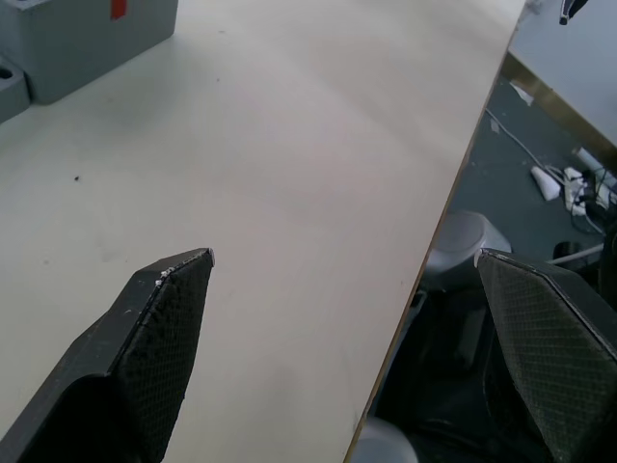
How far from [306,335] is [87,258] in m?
0.081

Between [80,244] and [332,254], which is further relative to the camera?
[332,254]

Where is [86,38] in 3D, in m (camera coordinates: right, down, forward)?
(-0.090, -0.077, 0.151)

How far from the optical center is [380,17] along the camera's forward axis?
28.0 cm

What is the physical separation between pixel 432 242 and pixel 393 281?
39 millimetres

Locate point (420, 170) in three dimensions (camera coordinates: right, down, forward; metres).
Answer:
(0.064, -0.034, 0.219)

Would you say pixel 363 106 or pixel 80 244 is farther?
pixel 363 106

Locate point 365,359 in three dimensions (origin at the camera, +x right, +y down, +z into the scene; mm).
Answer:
(22, 51, 151)

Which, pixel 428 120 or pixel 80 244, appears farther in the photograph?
pixel 428 120

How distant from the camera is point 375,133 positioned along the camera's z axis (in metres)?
0.217

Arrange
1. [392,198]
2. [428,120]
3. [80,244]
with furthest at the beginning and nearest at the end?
[428,120], [392,198], [80,244]

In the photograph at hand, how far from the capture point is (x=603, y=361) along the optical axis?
59 millimetres

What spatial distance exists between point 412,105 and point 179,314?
0.216 meters

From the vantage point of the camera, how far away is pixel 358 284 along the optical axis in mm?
166

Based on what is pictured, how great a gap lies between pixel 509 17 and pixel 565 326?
0.424 meters

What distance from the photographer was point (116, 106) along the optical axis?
15.8cm

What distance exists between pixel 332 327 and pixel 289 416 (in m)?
0.037

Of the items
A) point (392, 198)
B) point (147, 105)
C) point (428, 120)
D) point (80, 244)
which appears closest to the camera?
point (80, 244)

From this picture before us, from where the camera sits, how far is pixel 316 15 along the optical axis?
0.812ft

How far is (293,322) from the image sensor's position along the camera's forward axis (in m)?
0.145

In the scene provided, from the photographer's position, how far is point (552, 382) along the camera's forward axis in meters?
0.069

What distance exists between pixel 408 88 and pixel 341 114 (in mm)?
69

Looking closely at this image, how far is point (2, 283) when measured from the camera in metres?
0.113
